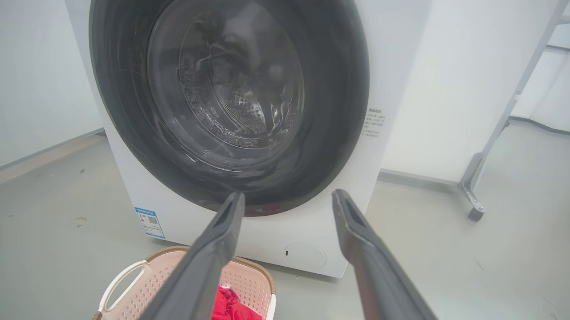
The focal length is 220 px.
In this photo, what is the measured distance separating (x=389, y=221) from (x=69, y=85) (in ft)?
4.646

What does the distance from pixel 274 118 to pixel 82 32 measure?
343 mm

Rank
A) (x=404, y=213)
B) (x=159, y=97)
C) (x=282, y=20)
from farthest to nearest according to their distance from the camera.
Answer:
(x=404, y=213)
(x=159, y=97)
(x=282, y=20)

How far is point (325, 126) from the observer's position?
0.316m

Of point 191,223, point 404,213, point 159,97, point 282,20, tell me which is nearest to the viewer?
point 282,20

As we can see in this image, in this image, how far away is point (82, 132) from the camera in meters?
1.040

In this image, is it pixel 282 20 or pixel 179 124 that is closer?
pixel 282 20

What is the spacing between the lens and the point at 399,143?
2.874 feet

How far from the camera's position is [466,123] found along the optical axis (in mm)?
782

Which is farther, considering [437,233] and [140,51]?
[437,233]

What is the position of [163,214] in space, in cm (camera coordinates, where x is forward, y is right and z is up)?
(54.5, -30.1, -9.3)

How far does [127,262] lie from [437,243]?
0.896 m

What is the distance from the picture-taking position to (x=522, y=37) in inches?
24.08

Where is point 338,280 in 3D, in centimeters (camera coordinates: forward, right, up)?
(54.4, 13.3, -25.5)

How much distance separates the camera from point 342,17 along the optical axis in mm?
245

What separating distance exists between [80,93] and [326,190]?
121.7cm

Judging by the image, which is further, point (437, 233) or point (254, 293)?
point (437, 233)

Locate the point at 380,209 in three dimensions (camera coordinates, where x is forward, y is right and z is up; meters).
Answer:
(0.826, 0.358, -0.121)

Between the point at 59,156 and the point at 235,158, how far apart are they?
1074 mm

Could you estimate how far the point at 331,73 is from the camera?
28.0 centimetres

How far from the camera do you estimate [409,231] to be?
0.730 meters

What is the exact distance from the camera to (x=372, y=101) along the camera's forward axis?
320 mm

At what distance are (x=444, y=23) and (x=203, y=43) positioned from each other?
72.9 cm
